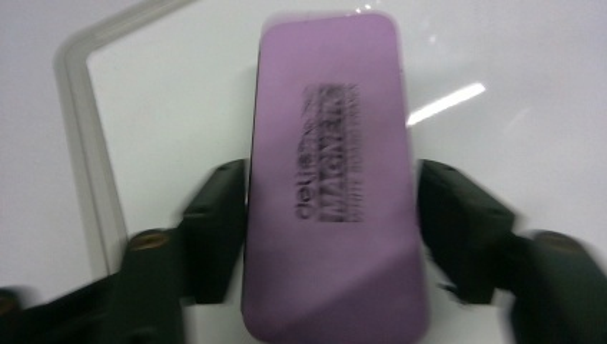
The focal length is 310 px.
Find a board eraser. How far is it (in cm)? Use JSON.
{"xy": [334, 290], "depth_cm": 7.5}
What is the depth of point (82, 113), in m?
0.154
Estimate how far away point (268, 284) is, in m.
0.076
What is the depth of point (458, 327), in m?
0.102
